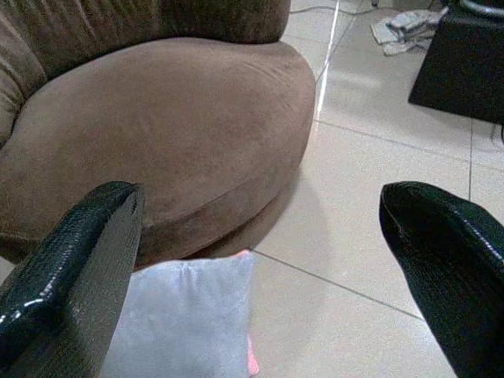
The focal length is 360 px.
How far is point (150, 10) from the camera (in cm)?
85.9
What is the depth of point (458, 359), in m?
0.076
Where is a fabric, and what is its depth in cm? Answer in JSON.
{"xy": [199, 120], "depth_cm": 62.6}
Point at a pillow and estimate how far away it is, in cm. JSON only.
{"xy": [184, 323], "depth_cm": 47.6}
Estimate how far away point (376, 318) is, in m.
0.756
